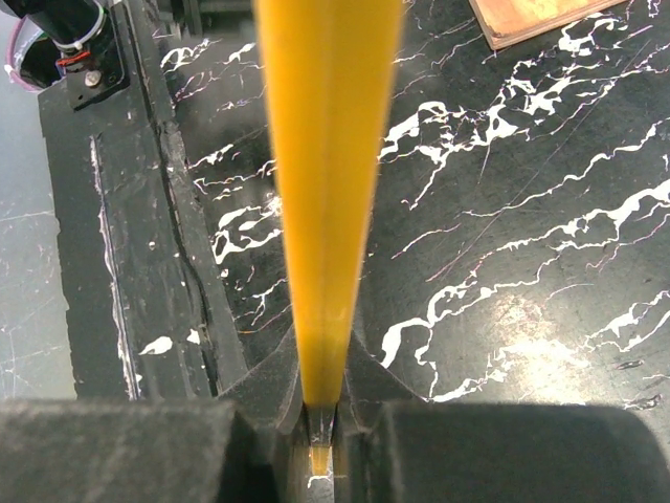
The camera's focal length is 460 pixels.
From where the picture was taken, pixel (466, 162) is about 333 mm away.
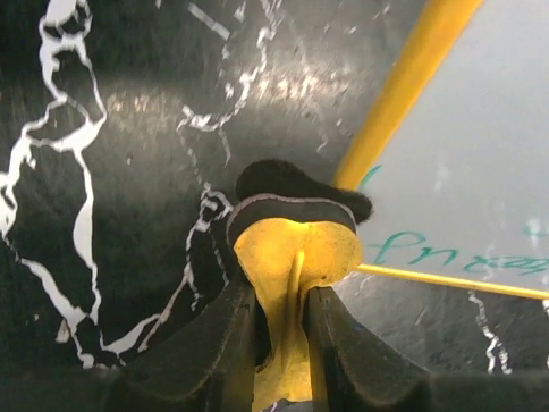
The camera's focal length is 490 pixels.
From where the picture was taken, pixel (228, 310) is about 114 mm away.
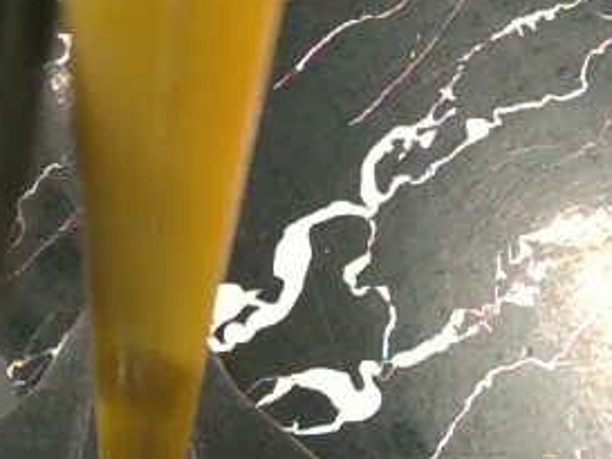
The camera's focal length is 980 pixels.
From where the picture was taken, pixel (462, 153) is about 314 mm away.
